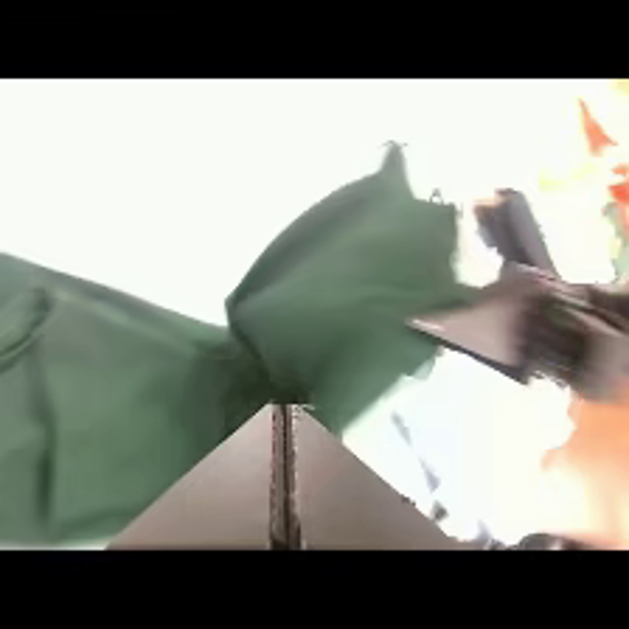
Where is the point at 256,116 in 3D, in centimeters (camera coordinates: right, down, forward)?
(-3.9, -22.4, 72.3)

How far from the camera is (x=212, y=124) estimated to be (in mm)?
666

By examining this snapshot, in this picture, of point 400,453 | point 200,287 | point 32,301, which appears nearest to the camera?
point 32,301

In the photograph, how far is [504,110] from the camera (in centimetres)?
102.1

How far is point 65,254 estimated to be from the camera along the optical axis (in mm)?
507

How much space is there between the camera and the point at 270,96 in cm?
75.1

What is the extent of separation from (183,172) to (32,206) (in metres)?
0.156

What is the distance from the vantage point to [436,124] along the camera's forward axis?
906mm

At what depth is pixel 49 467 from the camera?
451mm

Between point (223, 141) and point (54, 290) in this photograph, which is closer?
point (54, 290)

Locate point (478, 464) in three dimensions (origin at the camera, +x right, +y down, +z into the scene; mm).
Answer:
(237, 178, 860)

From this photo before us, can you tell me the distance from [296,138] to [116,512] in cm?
46.3

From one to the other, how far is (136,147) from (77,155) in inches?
2.43

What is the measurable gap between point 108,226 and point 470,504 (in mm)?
550

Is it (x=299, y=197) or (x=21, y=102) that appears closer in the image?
(x=21, y=102)

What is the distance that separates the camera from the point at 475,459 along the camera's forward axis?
85.9cm

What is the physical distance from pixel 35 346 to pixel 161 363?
0.314ft

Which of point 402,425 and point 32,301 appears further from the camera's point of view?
point 402,425

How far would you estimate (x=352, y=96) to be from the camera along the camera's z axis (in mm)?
847

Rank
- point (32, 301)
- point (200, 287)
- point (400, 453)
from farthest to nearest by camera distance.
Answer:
point (400, 453) > point (200, 287) > point (32, 301)

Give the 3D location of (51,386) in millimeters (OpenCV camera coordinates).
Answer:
(-166, 42, 465)

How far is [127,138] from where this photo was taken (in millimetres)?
578

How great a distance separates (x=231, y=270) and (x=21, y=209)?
0.196 m
